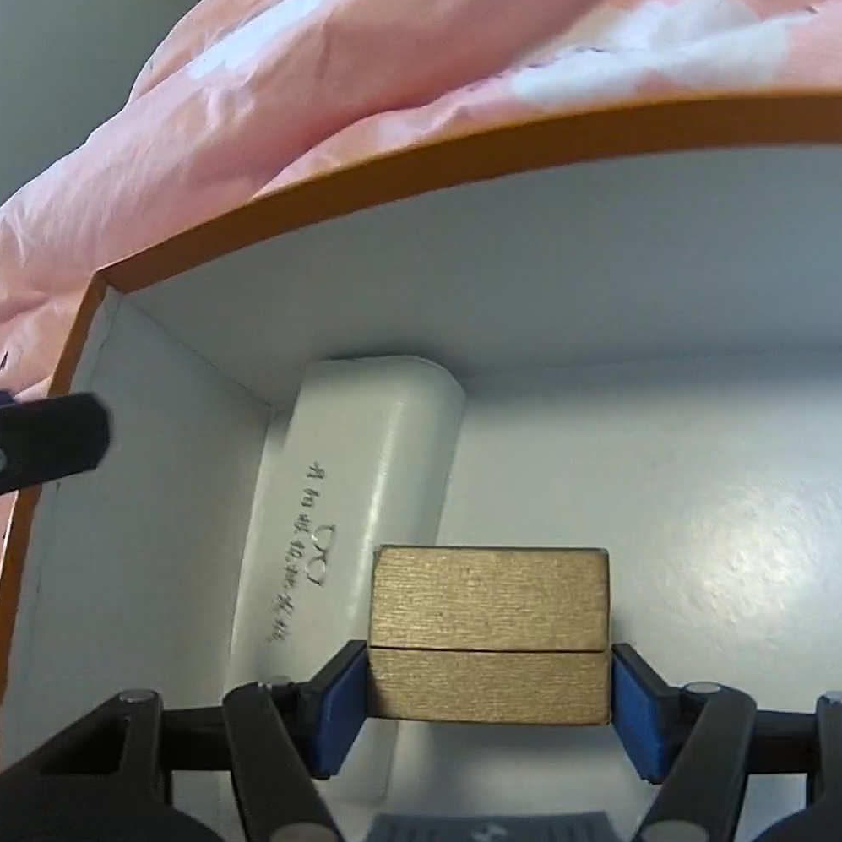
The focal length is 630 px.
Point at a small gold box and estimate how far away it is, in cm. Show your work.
Position in the image: (475, 632)
Edges: (370, 633), (609, 637)
Apparent span = √((609 − 370)² + (637 − 633)²) = 239 px
Real span ≈ 5.2 cm
Distance from the camera = focal length × real span / apparent span = 630 × 5.2 / 239 = 13.7 cm
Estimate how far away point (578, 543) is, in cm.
21.3
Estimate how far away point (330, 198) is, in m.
0.153
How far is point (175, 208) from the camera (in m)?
0.300
